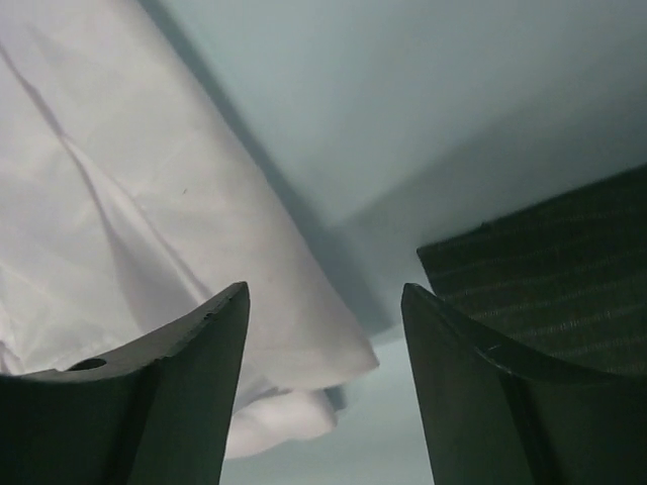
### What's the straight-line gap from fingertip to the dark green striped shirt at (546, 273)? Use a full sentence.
The dark green striped shirt at (546, 273) lies roughly 8.6 centimeters from the fingertips.

